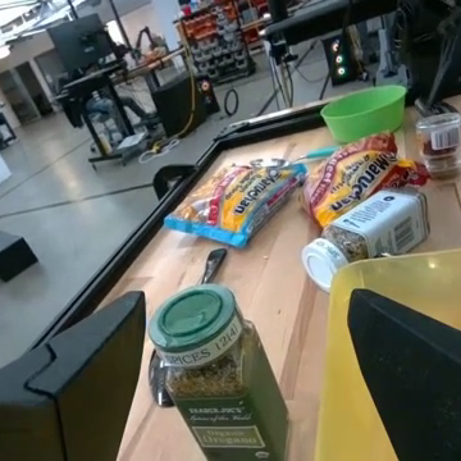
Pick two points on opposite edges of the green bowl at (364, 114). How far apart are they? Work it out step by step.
True size ≈ 10.5 cm
Edge pixels: (325, 123), (403, 104)
Apparent size = √((403 − 325)² + (123 − 104)²) = 80 px
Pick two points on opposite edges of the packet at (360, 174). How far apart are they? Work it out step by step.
True size ≈ 10.1 cm
Edge pixels: (301, 200), (398, 158)
Apparent size = √((398 − 301)² + (200 − 158)²) = 106 px
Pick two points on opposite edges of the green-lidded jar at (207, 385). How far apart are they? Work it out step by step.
True size ≈ 5.3 cm
Edge pixels: (173, 399), (267, 361)
Apparent size = √((267 − 173)² + (399 − 361)²) = 101 px
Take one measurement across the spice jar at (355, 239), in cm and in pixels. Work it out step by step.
True size ≈ 11.2 cm
Edge pixels: (304, 265), (425, 205)
Apparent size = √((425 − 304)² + (265 − 205)²) = 135 px
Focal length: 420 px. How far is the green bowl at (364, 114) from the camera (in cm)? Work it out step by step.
Distance from the camera = focal length × true size ÷ apparent size = 420 × 10.5 ÷ 80 = 55.1 cm
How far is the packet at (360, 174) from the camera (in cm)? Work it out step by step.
Distance from the camera = focal length × true size ÷ apparent size = 420 × 10.1 ÷ 106 = 40.0 cm
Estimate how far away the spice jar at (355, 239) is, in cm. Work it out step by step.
Distance from the camera = focal length × true size ÷ apparent size = 420 × 11.2 ÷ 135 = 34.8 cm
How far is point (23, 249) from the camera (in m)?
3.133
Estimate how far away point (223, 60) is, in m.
5.143
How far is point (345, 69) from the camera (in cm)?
381.9
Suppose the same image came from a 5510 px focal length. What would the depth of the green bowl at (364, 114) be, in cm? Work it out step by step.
Distance from the camera = focal length × true size ÷ apparent size = 5510 × 10.5 ÷ 80 = 723.2 cm
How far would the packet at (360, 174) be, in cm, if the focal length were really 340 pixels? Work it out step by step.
Distance from the camera = focal length × true size ÷ apparent size = 340 × 10.1 ÷ 106 = 32.4 cm
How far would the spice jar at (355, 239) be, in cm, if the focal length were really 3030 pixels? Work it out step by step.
Distance from the camera = focal length × true size ÷ apparent size = 3030 × 11.2 ÷ 135 = 251.4 cm
